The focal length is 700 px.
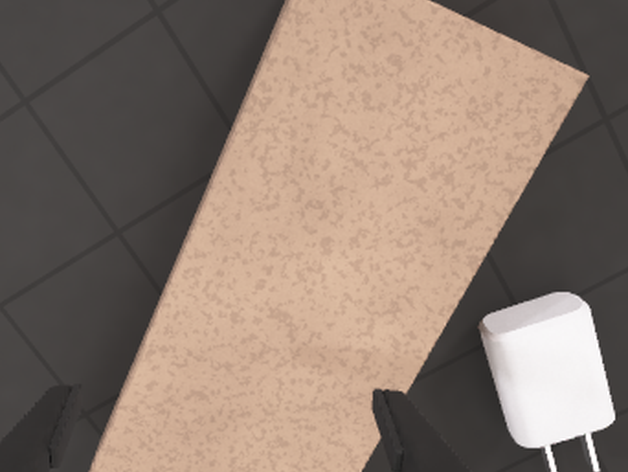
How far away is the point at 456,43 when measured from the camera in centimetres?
16.9

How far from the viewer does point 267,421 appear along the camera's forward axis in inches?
7.64

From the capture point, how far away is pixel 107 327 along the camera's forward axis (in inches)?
8.48

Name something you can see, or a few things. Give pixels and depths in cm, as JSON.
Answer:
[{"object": "box", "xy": [324, 259], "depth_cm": 18.1}, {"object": "charger", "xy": [549, 373], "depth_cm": 21.2}]

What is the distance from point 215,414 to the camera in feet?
0.63

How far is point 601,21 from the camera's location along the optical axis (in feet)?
0.66

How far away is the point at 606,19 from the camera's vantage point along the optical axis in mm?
202

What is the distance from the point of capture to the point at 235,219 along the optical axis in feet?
0.58
